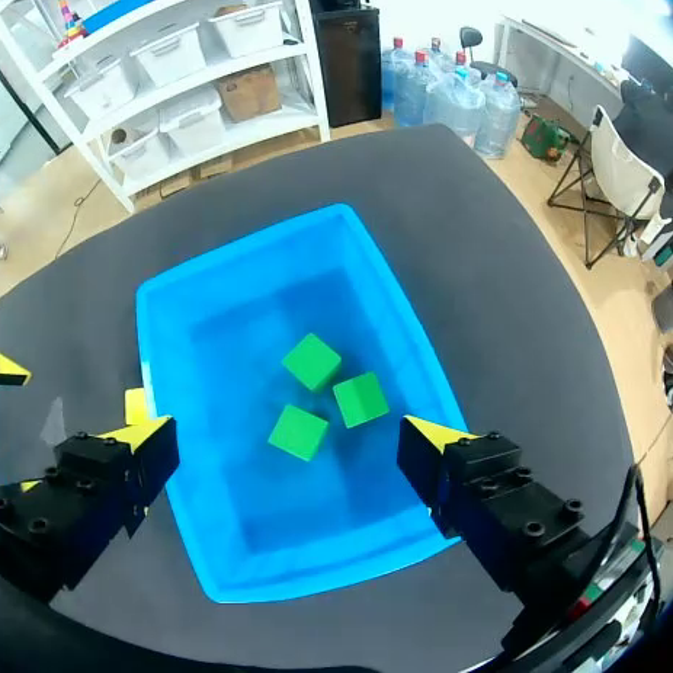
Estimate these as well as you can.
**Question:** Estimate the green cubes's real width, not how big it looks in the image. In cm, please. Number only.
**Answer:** 3.2

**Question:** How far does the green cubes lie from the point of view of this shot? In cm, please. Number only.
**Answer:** 20.3

